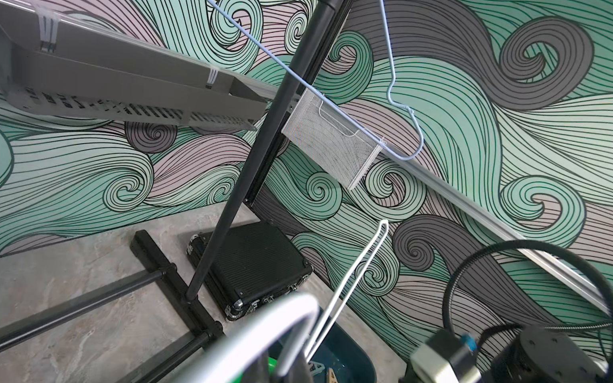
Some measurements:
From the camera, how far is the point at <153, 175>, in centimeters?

61.9

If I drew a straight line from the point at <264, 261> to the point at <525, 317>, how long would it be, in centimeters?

64.0

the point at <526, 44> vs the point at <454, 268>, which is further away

point at <454, 268>

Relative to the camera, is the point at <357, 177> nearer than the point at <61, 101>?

No

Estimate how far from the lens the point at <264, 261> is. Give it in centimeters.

67.7

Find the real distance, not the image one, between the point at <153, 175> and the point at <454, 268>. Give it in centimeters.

81.2

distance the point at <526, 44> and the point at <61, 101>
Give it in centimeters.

85.0

